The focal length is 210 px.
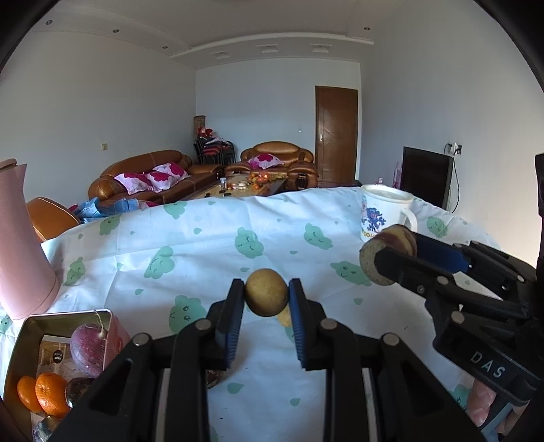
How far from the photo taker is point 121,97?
197.0cm

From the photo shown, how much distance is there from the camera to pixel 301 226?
0.372m

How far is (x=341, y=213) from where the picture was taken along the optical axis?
39.8cm

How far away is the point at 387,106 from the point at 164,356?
11.649ft

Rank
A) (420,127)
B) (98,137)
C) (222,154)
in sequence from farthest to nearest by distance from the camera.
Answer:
(222,154) → (98,137) → (420,127)

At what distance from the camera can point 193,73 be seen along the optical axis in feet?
11.372

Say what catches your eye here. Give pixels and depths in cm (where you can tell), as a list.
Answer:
- open metal tin [20, 336]
- purple-red fruit [86, 350]
- small round tan fruit [267, 295]: 10.6 cm

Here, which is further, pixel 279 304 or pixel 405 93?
pixel 405 93

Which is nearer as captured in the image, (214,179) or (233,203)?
(233,203)

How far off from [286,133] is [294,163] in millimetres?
946

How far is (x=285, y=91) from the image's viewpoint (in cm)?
351.6

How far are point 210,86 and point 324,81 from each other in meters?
2.453

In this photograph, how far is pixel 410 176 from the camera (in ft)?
4.890

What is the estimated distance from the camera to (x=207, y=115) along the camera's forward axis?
3.952 metres

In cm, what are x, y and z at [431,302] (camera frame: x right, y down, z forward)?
(8.3, 3.5, 7.5)

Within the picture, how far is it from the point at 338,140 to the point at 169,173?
3.242 metres

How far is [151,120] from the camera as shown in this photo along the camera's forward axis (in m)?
2.706

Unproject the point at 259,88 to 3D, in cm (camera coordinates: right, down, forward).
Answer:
(-12.8, -298.2, 354.8)
